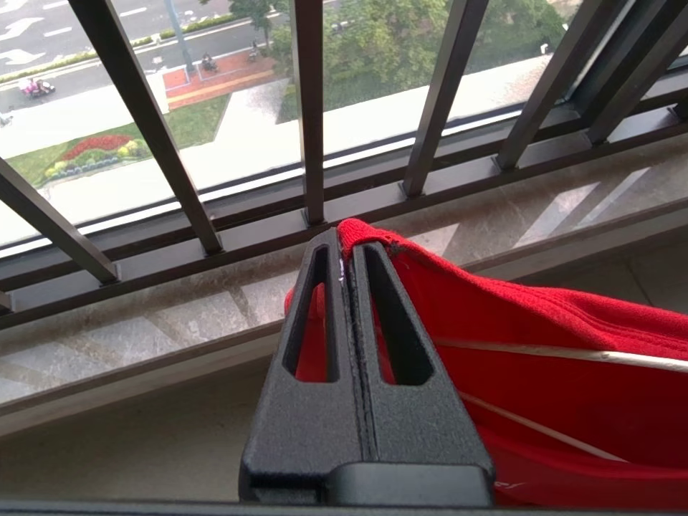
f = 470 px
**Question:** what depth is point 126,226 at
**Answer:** 57.9 cm

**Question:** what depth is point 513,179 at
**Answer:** 63.4 cm

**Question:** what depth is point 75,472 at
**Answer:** 74.9 cm

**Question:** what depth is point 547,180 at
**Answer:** 68.7 cm

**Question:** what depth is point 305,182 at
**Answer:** 49.6 cm

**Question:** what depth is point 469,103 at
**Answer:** 64.5 cm

